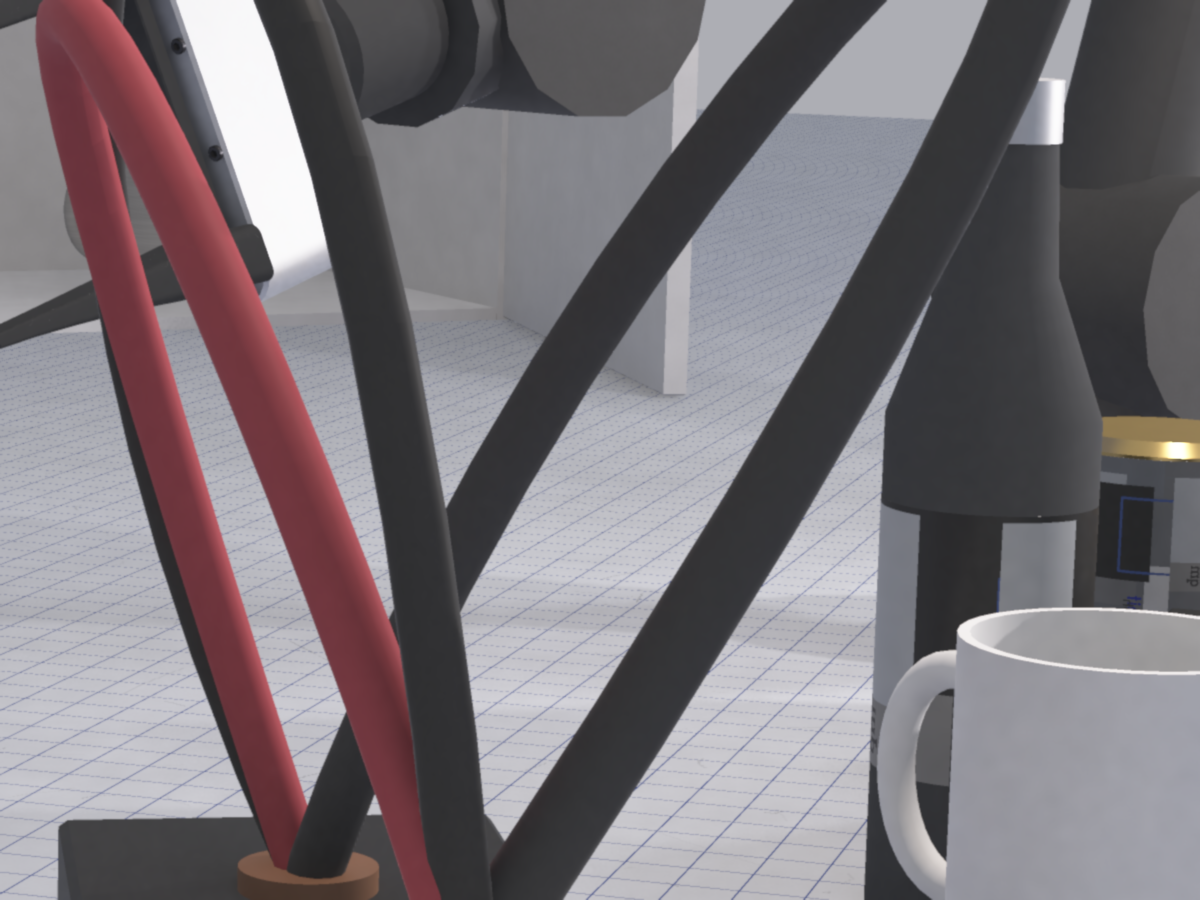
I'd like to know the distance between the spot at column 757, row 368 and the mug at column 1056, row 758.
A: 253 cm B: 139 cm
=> B
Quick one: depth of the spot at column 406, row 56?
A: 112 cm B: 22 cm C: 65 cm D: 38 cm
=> A
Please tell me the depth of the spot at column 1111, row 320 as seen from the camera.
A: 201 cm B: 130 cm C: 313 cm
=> B
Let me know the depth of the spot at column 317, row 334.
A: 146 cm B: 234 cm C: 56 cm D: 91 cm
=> B
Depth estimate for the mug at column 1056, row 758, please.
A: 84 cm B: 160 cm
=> A
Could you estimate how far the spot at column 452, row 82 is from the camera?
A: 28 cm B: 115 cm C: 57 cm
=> B
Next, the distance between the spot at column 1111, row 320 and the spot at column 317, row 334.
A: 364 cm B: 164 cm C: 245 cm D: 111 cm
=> D
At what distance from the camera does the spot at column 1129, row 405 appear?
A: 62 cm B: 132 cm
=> B
